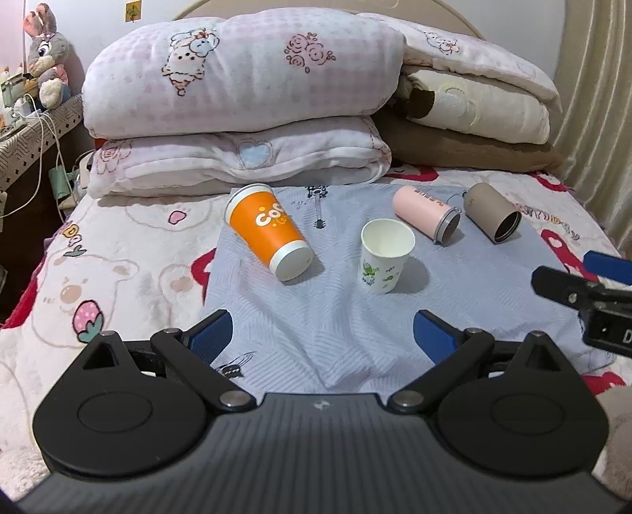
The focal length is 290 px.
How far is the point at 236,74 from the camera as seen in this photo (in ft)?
1.35

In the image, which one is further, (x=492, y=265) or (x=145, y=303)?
(x=492, y=265)

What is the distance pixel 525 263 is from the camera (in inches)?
17.05

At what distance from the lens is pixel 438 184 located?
2.083 feet

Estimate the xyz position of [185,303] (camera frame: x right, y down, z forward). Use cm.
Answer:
(-18.4, 7.9, 36.9)

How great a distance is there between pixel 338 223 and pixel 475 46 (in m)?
0.60

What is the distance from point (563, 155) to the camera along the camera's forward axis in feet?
3.15

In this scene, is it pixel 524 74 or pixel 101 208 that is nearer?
pixel 101 208

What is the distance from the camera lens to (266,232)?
0.38m

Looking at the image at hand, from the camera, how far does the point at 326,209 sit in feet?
1.69

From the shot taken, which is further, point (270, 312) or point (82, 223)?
point (82, 223)

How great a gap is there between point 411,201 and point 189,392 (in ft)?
1.50

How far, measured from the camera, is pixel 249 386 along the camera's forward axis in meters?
0.28

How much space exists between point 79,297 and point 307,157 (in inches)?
18.11

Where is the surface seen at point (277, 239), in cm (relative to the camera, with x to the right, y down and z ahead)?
(-5.3, -0.8, 37.0)

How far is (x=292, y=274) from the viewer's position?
1.274ft

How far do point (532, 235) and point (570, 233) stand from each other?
211mm

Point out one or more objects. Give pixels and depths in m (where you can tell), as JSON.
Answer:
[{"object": "orange paper cup", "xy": [267, 231], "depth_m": 0.376}, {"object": "white paper cup", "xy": [385, 255]}, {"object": "curtain", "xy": [593, 79]}, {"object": "taupe cup", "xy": [492, 212], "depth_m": 0.447}, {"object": "plush rabbit", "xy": [46, 55]}, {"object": "pink cup", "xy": [425, 216], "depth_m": 0.448}]
